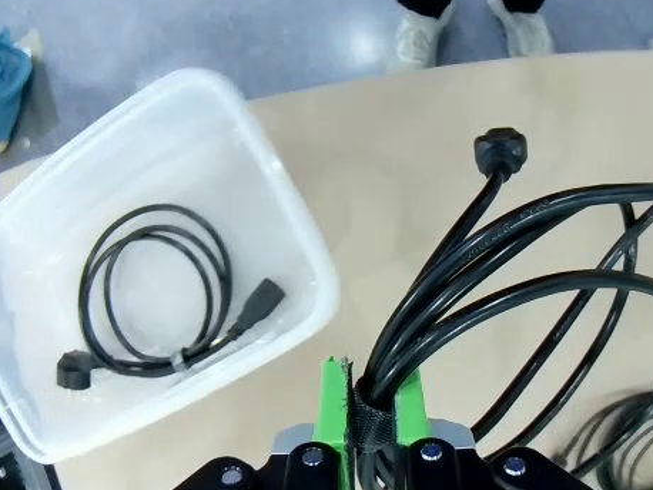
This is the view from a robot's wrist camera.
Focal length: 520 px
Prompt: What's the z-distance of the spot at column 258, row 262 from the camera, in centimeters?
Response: I'd say 45.0 cm.

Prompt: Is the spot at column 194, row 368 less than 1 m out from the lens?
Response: Yep.

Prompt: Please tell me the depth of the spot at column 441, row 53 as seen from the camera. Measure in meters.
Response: Close to 1.280 m.

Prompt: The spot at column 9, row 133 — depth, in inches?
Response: Looks like 58.7 in.

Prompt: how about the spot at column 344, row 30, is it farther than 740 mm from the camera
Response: Yep.

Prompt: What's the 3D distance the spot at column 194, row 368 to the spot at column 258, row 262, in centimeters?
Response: The distance is about 10.9 cm.

